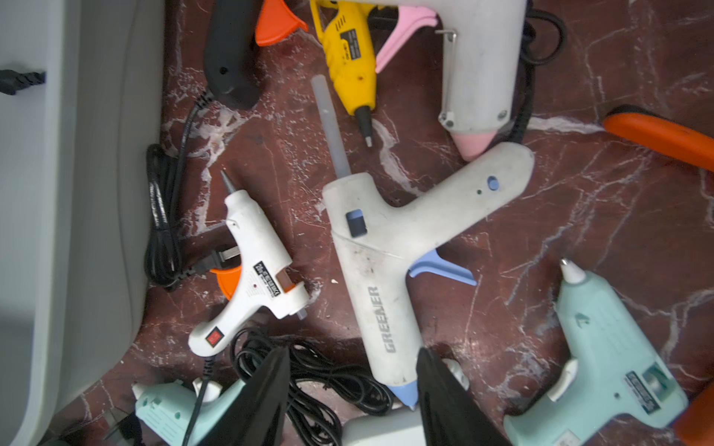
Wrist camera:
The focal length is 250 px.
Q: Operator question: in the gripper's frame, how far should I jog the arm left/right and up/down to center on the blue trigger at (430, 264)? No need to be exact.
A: To center the blue trigger at (430, 264) on the tool axis, the gripper moves 6 centimeters to the right and 2 centimeters down.
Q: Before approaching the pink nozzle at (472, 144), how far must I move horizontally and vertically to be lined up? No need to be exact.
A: Slide 8 centimeters to the right and 5 centimeters up.
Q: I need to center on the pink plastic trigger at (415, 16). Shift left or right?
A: Going by the photo, right.
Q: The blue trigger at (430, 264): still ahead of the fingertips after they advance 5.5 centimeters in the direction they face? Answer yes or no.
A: Yes.
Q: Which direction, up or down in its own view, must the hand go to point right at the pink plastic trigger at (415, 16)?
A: The answer is up.
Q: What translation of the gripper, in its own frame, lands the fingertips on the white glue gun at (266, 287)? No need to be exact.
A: Using the gripper's own axes, the move from the fingertips to the white glue gun at (266, 287) is 7 centimeters to the left, 5 centimeters down and 10 centimeters forward.
